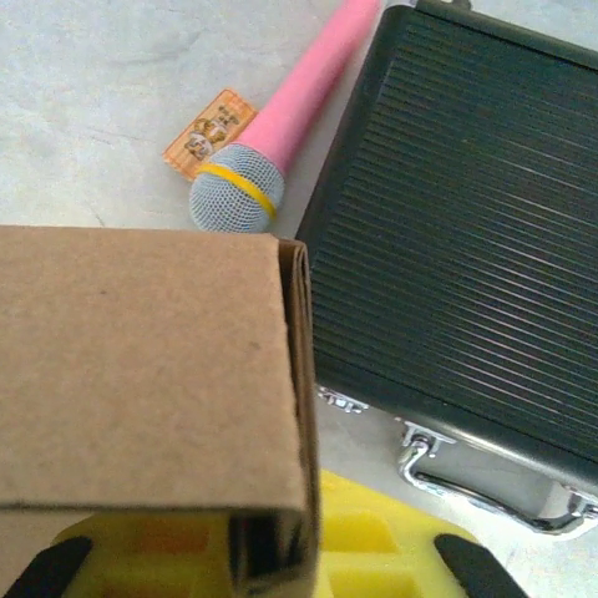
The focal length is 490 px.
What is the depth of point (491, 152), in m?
0.23
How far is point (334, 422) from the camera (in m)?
0.29
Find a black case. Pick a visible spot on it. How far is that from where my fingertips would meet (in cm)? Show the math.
Where the fingertips would meet: at (261, 485), depth ≈ 9.3 cm
Black case: at (485, 248), depth ≈ 23.2 cm
Forward = object depth − fingertip depth = 23.2 − 9.3 = 13.9 cm
Right of the fingertips ≈ 10.9 cm
Down from the fingertips ≈ -6.0 cm
Straight-line distance = √(forward² + right² + down²) = √(13.9² + 10.9² + (-6.0)²) = 18.7 cm
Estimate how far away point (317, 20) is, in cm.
31.6
